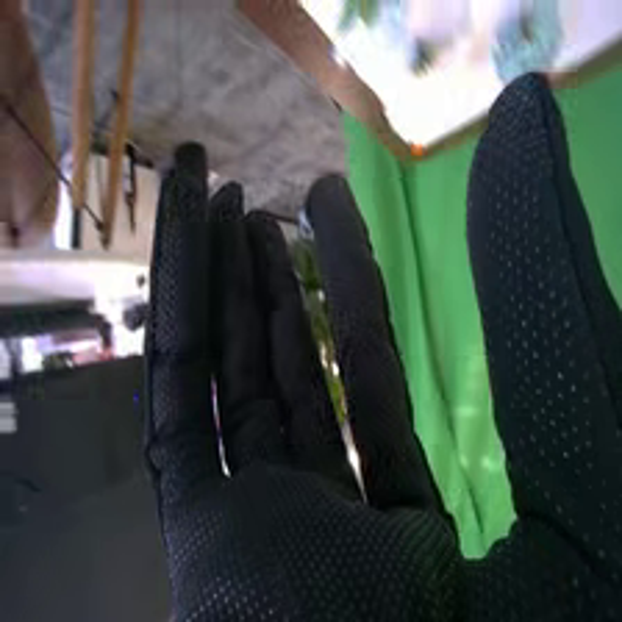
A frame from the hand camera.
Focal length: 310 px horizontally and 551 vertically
1. Work out how far the surface at <59, 437> is from the camera's viewpoint.
about 0.552 m
2. Work out how far the surface at <98, 381> is from the camera's viewpoint.
about 0.592 m
3. Work out how far the surface at <90, 415> is from the camera's viewpoint.
about 0.581 m
4. Work out how far the surface at <406, 79> is from the camera's viewpoint.
about 0.290 m
5. Work out how far the surface at <51, 467> is from the camera's viewpoint.
about 0.541 m
6. Work out how far the surface at <151, 190> is from the camera's viewpoint.
about 2.100 m
